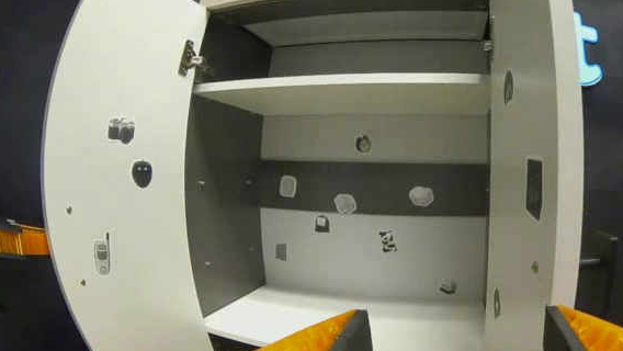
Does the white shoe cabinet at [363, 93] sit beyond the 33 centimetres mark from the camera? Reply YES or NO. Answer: YES
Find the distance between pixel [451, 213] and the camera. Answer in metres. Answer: ~0.599 metres
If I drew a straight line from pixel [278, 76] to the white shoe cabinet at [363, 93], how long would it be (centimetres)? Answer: ~29.0 centimetres
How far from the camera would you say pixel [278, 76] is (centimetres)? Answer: ~68.6 centimetres
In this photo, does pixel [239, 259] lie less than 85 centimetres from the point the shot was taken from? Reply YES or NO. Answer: YES
